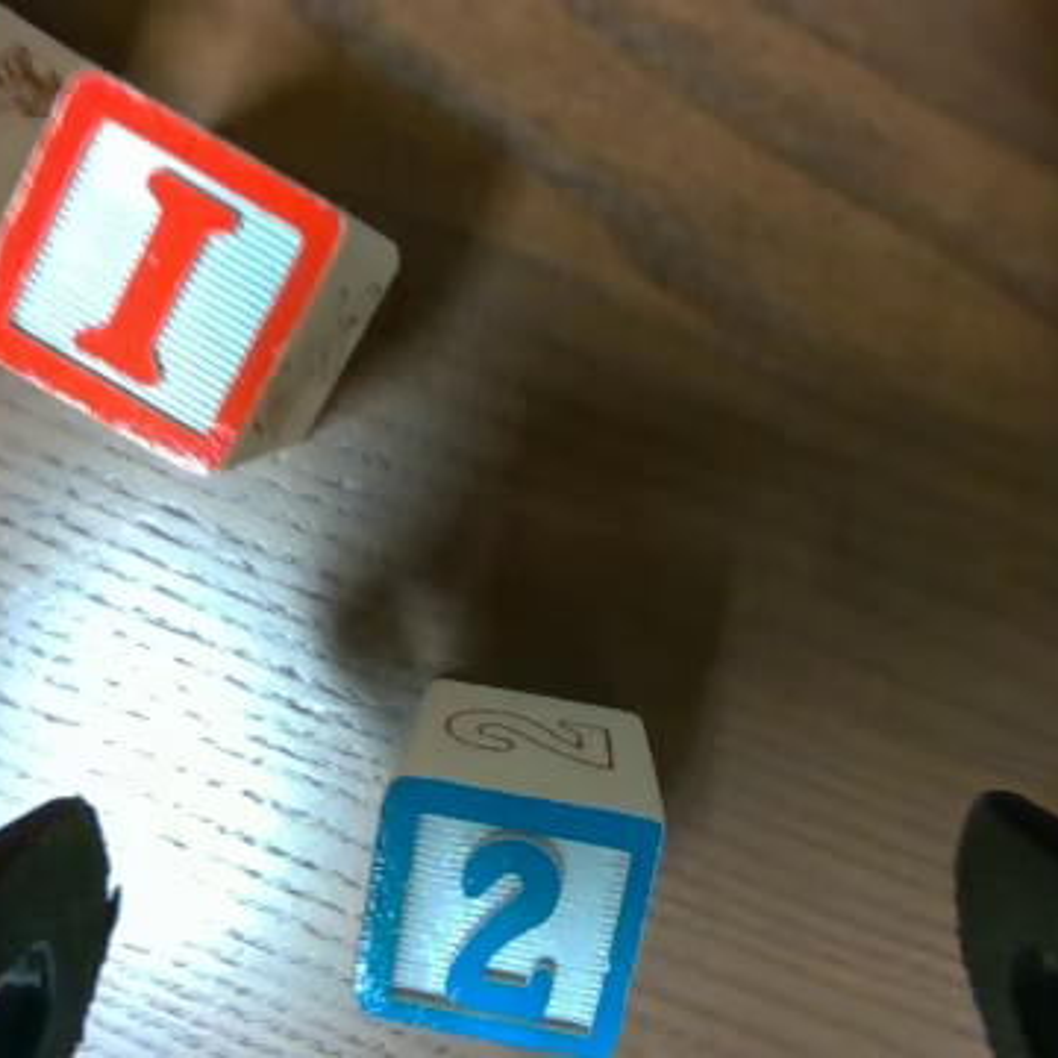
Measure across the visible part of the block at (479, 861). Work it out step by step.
Physical size ≈ 2.9 cm
Endpoints: (379, 841), (649, 895)
Apparent size = √((649 − 379)² + (895 − 841)²) = 275 px
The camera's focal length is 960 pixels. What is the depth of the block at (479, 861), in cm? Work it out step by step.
Distance = focal length × physical size ÷ apparent size = 960 × 2.9 ÷ 275 = 10.1 cm
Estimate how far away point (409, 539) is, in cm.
12.5
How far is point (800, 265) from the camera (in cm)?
11.7
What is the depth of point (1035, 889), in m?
0.077
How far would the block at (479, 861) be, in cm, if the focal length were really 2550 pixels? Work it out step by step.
Distance = focal length × physical size ÷ apparent size = 2550 × 2.9 ÷ 275 = 26.9 cm
